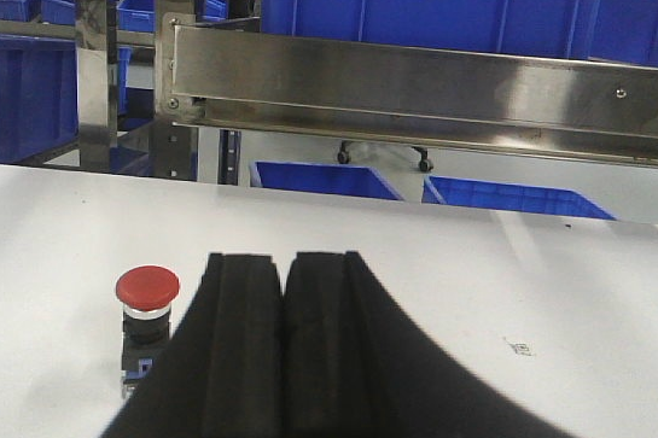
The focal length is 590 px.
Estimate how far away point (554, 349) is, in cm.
44.3
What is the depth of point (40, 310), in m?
0.440
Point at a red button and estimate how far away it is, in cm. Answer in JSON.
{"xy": [145, 288], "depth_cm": 36.1}
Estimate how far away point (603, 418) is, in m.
0.381
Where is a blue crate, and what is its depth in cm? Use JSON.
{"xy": [566, 199], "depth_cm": 158.3}
